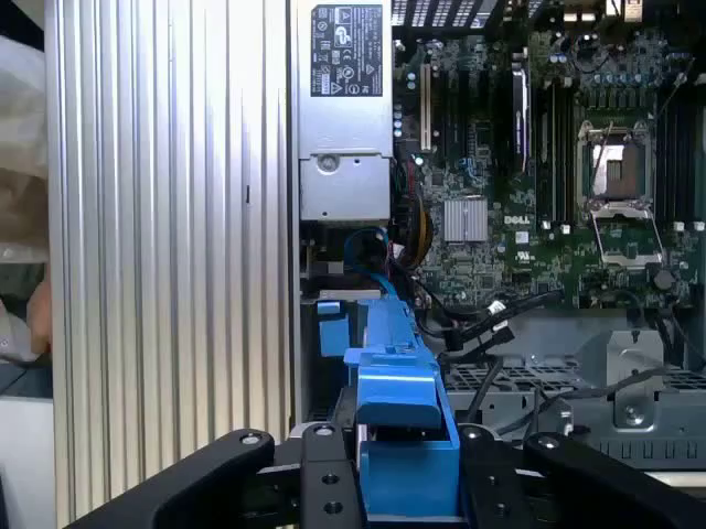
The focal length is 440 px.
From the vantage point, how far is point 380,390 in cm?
11.1

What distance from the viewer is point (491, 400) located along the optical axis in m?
0.375

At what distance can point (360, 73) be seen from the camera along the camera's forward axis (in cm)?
30.0

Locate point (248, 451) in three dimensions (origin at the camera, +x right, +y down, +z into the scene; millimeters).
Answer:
(-24, 42, 100)

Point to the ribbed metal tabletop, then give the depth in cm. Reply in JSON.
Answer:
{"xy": [167, 220], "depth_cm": 47.2}

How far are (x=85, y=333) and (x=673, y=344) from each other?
24.76 inches

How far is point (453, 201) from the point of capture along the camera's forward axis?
441 millimetres

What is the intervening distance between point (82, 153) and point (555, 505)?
1.758 ft

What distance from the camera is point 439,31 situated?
1.404ft

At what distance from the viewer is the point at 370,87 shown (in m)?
0.300

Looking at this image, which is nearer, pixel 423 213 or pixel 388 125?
pixel 388 125

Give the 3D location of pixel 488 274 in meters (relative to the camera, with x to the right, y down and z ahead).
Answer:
(0.138, 0.006, 0.449)

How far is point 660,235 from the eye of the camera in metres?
0.442

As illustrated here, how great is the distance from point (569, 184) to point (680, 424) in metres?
0.237

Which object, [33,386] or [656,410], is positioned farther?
[33,386]

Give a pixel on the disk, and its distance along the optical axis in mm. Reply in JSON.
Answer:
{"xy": [396, 386], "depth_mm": 111}

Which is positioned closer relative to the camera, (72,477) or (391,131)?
(391,131)

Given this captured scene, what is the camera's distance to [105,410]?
48.2 cm

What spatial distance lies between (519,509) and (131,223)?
48.4 cm
